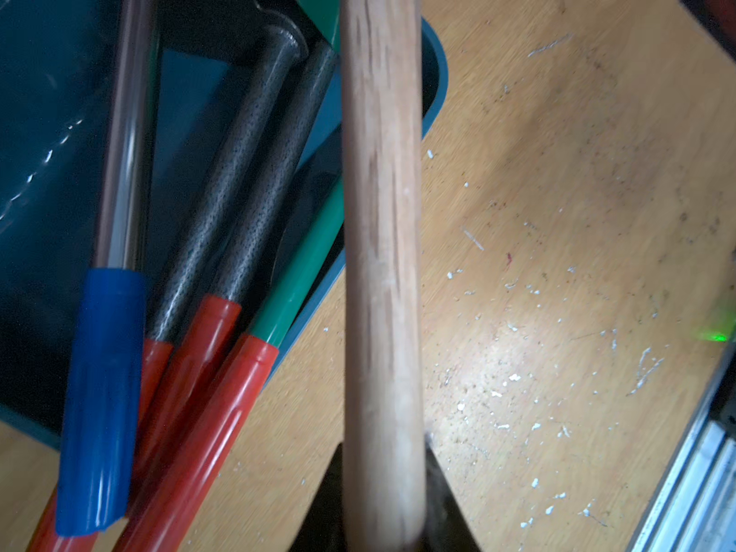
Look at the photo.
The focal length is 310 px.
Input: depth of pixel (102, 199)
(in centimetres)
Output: 16.3cm
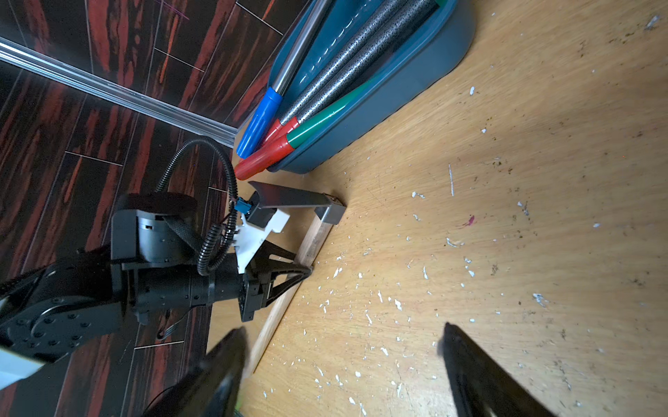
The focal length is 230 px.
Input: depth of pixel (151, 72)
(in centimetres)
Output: 64.7cm
